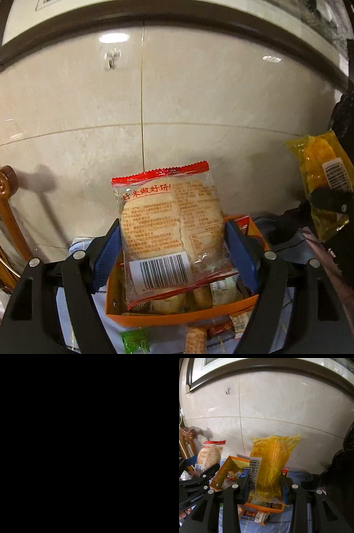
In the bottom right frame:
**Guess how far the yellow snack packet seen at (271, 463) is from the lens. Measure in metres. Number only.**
0.090

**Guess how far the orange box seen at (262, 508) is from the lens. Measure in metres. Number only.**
0.248

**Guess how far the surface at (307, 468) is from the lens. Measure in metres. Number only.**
0.436

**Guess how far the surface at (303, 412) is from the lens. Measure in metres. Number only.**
0.277

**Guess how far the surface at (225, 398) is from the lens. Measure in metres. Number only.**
0.305

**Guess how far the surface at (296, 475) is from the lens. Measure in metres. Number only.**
0.462

